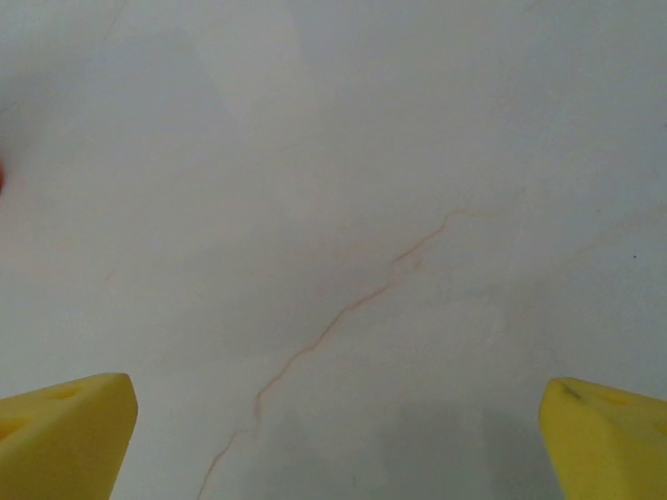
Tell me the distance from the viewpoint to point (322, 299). Maybe 6 inches.
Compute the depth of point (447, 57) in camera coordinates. Point (447, 57) sits about 8 inches away.
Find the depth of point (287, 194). 7 inches.
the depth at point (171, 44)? Point (171, 44) sits about 9 inches away.
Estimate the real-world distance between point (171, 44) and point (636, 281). They're about 10 inches apart.
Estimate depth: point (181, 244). It's roughly 7 inches from the lens.
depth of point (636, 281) 6 inches from the camera.
